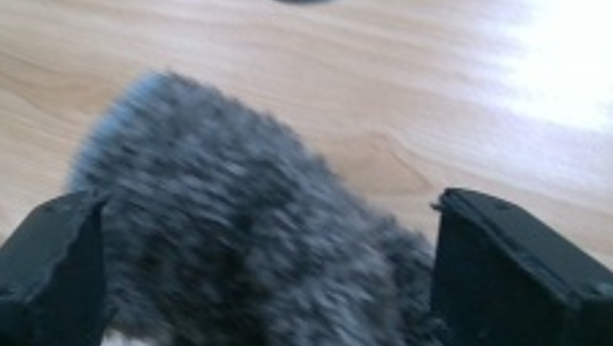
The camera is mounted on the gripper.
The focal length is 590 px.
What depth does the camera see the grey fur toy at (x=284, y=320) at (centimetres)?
Its depth is about 9.5 centimetres.
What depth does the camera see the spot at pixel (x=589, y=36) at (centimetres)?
Its depth is about 23.9 centimetres.
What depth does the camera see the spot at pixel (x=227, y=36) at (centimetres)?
Its depth is about 24.6 centimetres.
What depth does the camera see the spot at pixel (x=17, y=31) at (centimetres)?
Its depth is about 25.3 centimetres.
